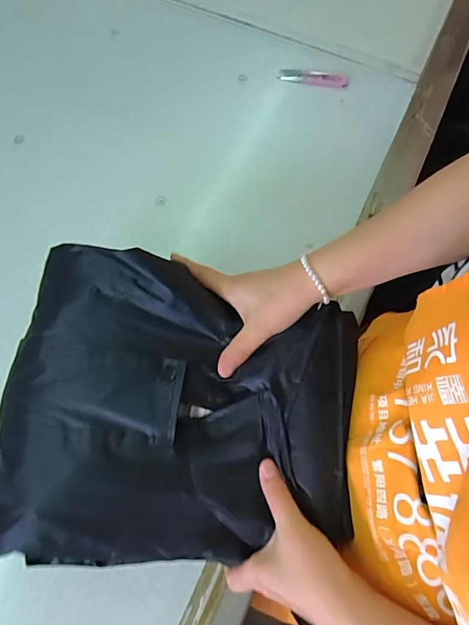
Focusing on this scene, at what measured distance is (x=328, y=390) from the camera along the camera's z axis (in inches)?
14.00

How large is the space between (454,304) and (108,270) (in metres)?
0.275

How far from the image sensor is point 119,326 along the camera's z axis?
1.203 feet

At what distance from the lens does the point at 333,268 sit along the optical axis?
0.343m

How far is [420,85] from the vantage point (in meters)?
0.578

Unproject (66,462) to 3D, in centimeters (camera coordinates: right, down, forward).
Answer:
(-12.7, 11.4, 33.2)

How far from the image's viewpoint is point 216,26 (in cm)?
61.1

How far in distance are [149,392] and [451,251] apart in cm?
27.7

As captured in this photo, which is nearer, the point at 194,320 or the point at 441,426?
the point at 441,426

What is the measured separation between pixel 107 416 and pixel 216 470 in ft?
0.320

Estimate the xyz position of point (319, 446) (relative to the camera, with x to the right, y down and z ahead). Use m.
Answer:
(0.070, 0.108, 0.343)

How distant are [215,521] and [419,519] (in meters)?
0.152

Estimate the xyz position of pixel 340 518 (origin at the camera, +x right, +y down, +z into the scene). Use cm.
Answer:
(8.7, 16.6, 34.4)

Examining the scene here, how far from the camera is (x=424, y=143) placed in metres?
0.555

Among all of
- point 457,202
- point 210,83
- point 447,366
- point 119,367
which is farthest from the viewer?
point 210,83

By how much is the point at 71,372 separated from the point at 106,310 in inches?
2.26

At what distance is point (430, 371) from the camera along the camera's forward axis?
0.246 m

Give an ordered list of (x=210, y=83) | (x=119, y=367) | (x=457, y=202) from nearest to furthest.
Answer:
(x=457, y=202) < (x=119, y=367) < (x=210, y=83)

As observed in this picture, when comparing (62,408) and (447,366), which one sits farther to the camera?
(62,408)

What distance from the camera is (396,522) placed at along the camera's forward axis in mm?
296

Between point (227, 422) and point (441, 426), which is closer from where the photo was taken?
point (441, 426)

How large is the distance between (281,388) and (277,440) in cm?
4.2

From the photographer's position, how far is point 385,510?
0.306 m
